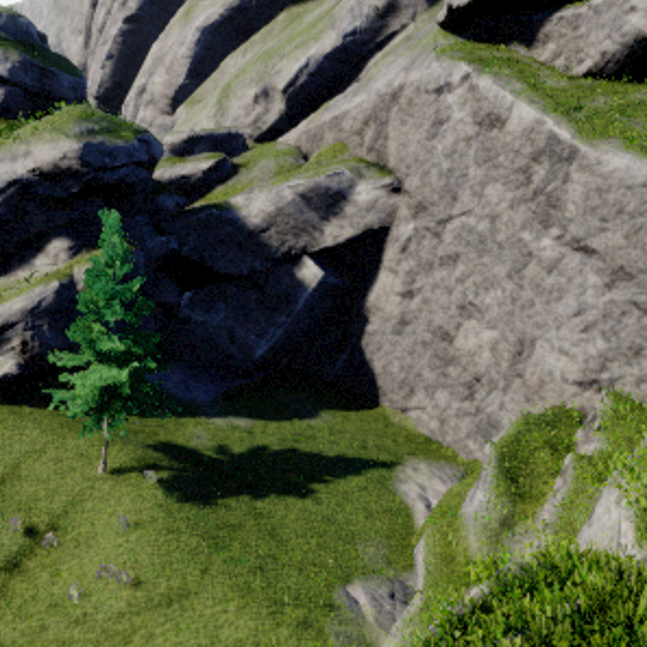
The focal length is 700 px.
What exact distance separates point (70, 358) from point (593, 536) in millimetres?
18553

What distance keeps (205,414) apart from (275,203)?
11337mm

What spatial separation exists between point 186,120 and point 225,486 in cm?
3070

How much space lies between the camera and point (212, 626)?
22.1 meters

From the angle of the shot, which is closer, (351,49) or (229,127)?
(229,127)

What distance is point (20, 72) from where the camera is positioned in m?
35.6

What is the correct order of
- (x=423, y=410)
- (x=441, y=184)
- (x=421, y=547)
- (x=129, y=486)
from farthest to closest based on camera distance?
(x=423, y=410)
(x=441, y=184)
(x=129, y=486)
(x=421, y=547)

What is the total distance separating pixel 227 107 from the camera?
4508 cm

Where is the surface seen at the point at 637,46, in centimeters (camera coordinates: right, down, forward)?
(1344, -1202, 3178)

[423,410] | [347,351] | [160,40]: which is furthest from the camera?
[160,40]

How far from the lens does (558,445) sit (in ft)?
85.7

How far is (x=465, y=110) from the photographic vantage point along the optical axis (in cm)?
3257

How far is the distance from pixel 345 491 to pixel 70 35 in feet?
192

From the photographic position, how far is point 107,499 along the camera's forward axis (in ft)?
87.7

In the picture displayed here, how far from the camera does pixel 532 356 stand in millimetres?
30574

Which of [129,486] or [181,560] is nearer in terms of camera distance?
[181,560]

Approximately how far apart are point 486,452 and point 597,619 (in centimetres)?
1470

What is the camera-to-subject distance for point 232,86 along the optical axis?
45525 millimetres

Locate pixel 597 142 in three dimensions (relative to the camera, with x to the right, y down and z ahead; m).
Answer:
(10.57, -7.07, 28.43)

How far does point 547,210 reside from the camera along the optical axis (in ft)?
96.7

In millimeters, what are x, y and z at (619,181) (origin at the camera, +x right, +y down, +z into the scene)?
(10884, -5278, 27154)

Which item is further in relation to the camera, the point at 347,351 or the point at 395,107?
the point at 347,351

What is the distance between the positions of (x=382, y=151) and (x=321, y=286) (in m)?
7.79
